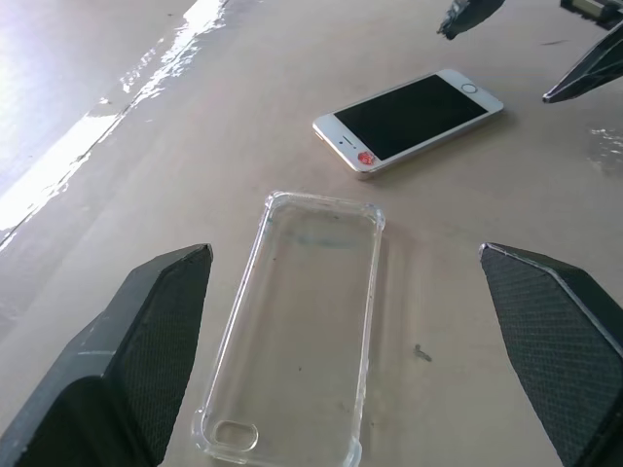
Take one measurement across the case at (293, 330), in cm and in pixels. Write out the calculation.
True size: about 6.3 cm
Endpoints: (228, 324), (369, 339)
Size in pixels = sqrt((369 - 228)^2 + (339 - 324)^2) = 142 px
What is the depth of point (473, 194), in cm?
21.8
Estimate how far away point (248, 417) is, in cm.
14.9
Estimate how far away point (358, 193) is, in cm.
22.1
